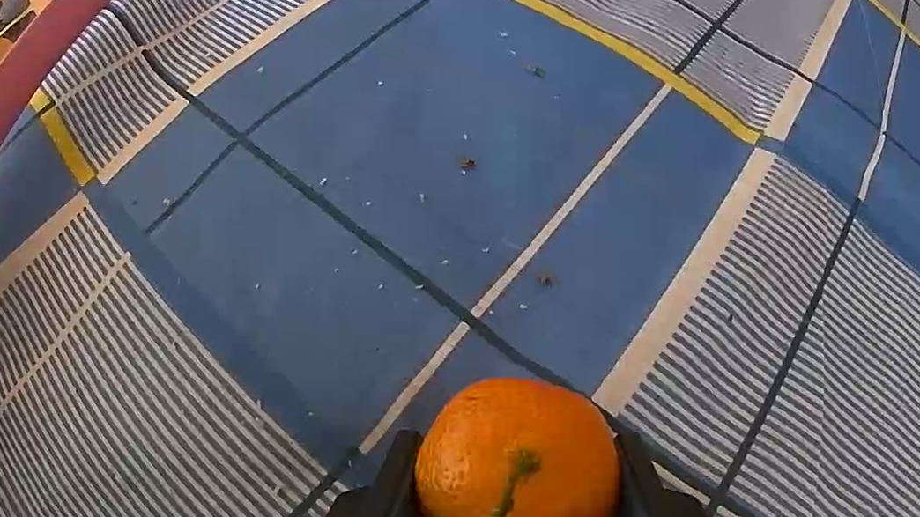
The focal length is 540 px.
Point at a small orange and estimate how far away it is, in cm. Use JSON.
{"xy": [515, 463], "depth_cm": 9.2}
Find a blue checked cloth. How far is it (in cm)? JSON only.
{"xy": [760, 201], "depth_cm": 15.5}
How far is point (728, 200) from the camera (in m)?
0.154
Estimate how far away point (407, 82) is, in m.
0.164
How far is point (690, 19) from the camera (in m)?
0.186
